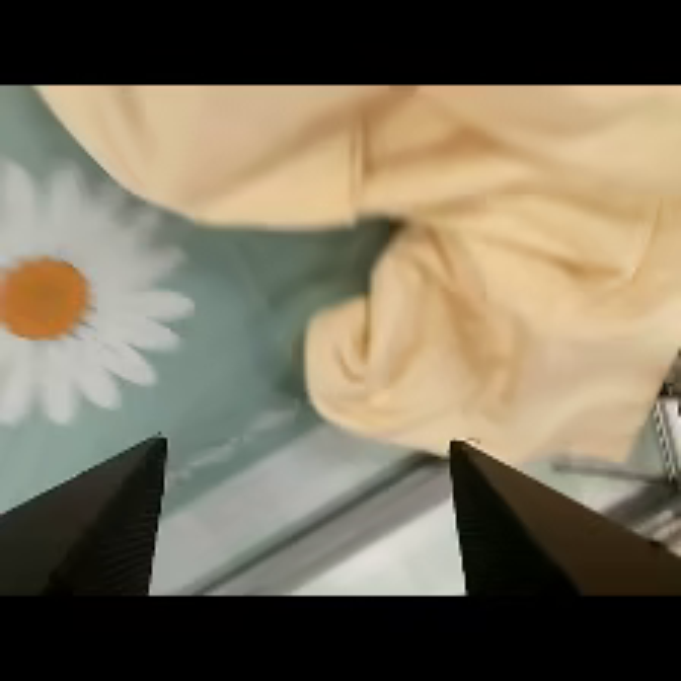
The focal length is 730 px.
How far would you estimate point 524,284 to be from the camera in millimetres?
342

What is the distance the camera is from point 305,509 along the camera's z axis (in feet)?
1.28

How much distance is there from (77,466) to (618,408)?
0.28 m

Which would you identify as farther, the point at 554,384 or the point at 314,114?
the point at 554,384

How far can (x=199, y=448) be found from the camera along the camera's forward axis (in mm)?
356

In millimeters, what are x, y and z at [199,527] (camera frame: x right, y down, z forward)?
(-60, 90, 374)

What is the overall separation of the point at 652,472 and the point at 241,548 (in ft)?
0.87

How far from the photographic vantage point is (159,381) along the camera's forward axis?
0.34m

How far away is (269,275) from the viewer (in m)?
0.33

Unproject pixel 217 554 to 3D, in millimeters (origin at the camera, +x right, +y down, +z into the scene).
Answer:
(-53, 107, 385)

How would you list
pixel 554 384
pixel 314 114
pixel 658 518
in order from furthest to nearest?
pixel 658 518
pixel 554 384
pixel 314 114

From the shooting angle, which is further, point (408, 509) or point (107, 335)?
point (408, 509)

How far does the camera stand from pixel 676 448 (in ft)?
1.48

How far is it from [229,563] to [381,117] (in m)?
0.24

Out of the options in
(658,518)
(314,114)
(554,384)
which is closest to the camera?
(314,114)

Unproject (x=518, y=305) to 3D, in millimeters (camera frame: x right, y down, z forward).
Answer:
(95, -22, 343)

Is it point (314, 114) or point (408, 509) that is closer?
point (314, 114)

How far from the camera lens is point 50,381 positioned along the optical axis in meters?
0.32

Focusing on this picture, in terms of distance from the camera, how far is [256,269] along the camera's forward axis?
12.95 inches

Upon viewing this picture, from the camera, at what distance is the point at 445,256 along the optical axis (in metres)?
0.34

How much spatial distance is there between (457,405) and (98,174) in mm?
207

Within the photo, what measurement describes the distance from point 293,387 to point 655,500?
26.9cm

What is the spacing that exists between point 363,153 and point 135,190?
0.10 metres
